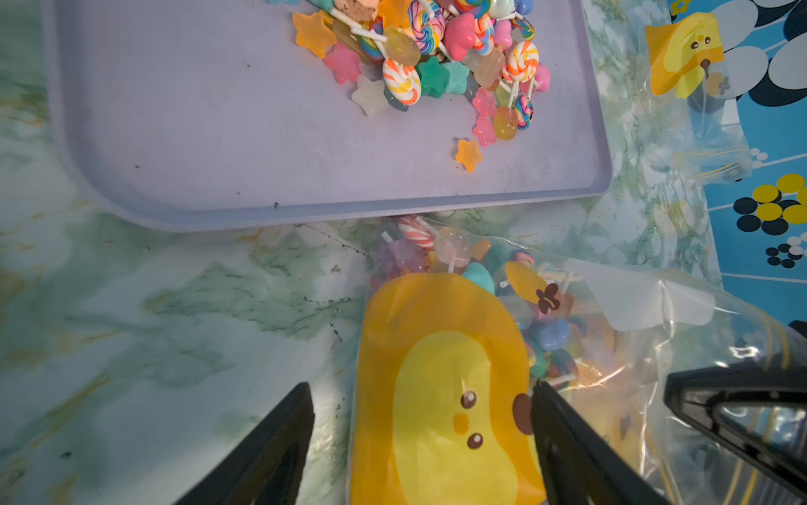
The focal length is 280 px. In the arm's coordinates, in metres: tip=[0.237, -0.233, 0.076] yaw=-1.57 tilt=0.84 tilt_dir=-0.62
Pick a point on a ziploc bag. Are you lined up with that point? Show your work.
Ziploc bag: at (436, 333)
Spot straight below the gripper: (365, 369)
Error right in the image ≈ 0.026 m
Error up in the image ≈ 0.015 m
Image right, in the arm's axes = (cos(yaw), sin(yaw)) = (cos(-1.57), sin(-1.57)) = (0.001, -1.000)
Image up, in the arm's axes = (-sin(yaw), cos(yaw)) = (1.000, 0.001)
Move = error right · image right + error up · image up = 0.026 · (0.001, -1.000) + 0.015 · (1.000, 0.001) = (0.015, -0.026) m
New position = tip + move = (0.237, -0.233) + (0.015, -0.026) = (0.252, -0.259) m
Distance to move = √(0.015² + (-0.026)²) = 0.030 m
Lined up (within 0.02 m)? 0.030 ≥ 0.02, so no
